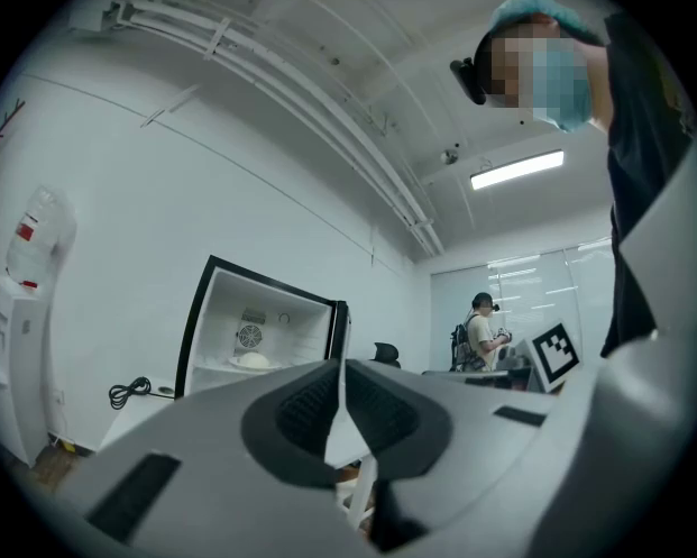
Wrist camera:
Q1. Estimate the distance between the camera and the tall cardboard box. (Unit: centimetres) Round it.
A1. I can't answer that: there isn't a tall cardboard box in the photo.

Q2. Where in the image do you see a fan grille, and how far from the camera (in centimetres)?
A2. (249,336), 53 centimeters

